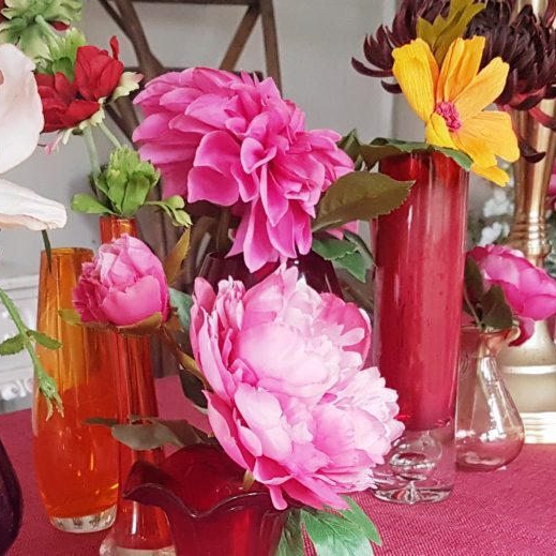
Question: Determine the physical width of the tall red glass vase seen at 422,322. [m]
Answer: 0.058 m

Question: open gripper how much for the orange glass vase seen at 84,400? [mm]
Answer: 54 mm

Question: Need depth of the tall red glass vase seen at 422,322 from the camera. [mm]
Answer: 819 mm

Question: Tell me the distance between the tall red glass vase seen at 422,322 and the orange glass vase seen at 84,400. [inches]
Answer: 9.3 in

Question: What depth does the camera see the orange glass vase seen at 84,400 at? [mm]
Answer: 774 mm

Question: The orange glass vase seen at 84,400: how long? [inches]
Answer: 7.3 in

